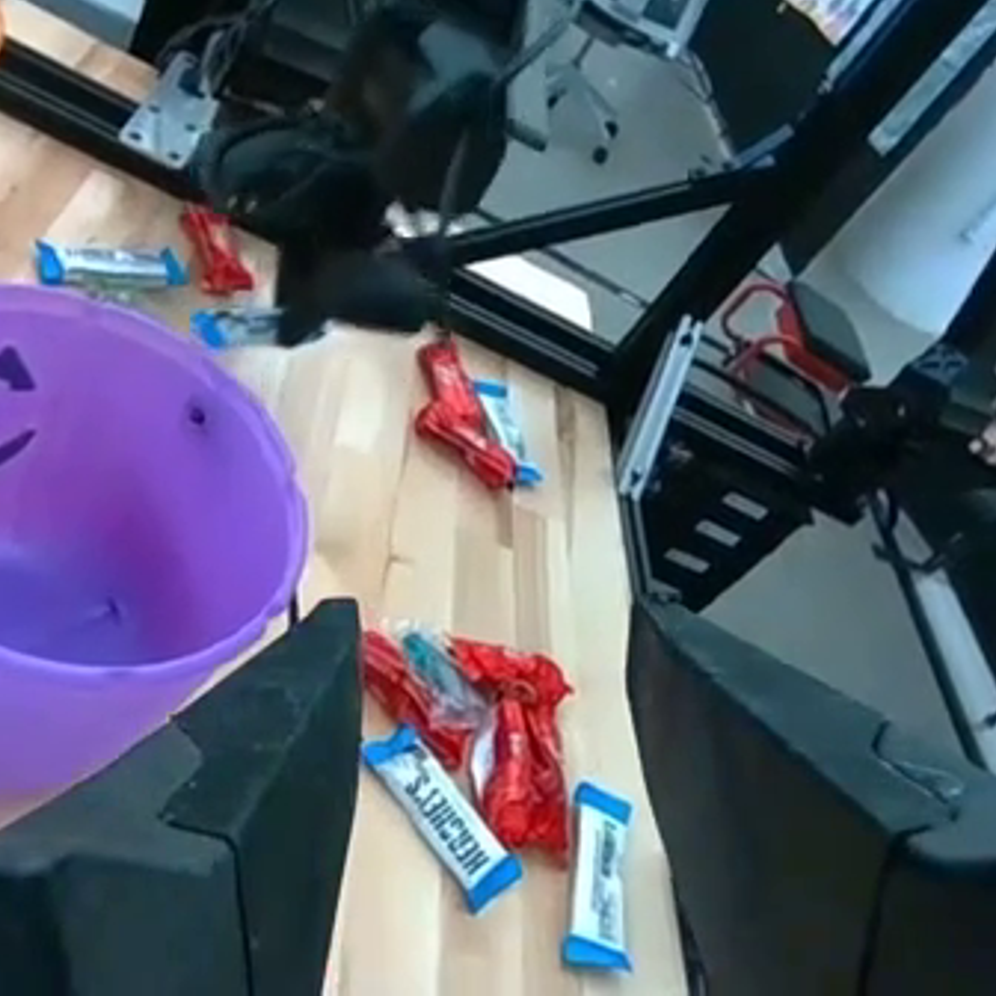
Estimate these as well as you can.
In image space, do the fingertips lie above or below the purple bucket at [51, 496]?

The fingertips appear below the purple bucket at [51, 496] in the image.

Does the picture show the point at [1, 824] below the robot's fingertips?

Yes.

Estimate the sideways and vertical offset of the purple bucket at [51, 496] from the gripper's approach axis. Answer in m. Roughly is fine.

Move 0.18 m to the left and 0.11 m down.

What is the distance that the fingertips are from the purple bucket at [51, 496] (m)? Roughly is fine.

Around 0.38 m, I'd say.

